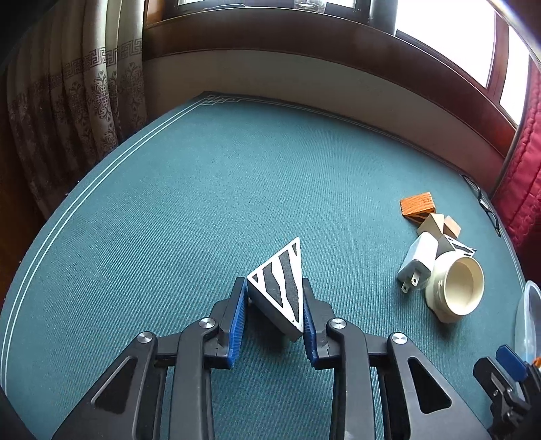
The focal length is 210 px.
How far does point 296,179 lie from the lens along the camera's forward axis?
0.211 metres

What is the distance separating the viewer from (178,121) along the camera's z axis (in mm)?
289

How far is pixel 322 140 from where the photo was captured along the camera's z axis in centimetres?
28.6

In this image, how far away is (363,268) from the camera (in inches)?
5.91

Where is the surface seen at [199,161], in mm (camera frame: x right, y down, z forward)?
(-80, -76, 217)

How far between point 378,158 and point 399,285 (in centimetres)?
21.5

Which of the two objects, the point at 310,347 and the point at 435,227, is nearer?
the point at 310,347

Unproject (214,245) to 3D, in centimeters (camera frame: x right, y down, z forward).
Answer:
(-4.1, 1.2, 14.9)

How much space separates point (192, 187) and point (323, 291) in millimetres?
148

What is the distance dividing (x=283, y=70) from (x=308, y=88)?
67mm

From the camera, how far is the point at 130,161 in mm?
209

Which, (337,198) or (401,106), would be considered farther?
(401,106)

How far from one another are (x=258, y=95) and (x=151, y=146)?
28.4cm

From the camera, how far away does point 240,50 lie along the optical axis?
0.324m

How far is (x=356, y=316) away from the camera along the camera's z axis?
0.124 metres

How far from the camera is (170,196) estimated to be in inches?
6.95

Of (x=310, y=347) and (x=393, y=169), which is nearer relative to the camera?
(x=310, y=347)
